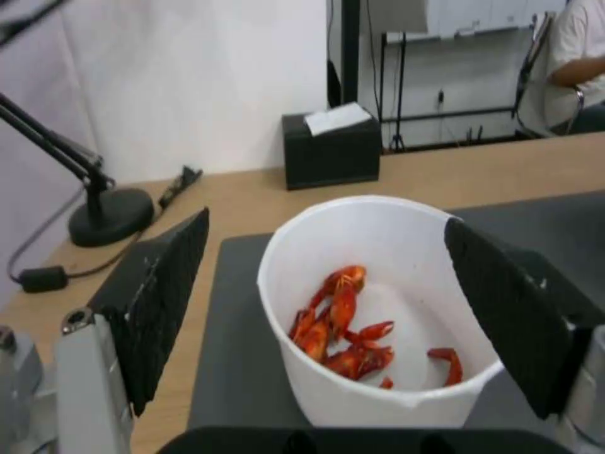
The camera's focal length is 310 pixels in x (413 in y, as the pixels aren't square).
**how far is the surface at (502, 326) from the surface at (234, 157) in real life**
about 69.2 cm

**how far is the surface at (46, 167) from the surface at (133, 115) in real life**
about 22.4 cm

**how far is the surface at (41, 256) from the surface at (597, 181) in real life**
about 108.9 cm

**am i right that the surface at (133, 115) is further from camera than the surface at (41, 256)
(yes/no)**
yes

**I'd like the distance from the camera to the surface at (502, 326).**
about 9.2 cm

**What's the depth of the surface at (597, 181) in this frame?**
about 61.3 cm

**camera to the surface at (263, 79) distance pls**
about 67.8 cm

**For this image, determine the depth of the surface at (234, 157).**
about 73.1 cm

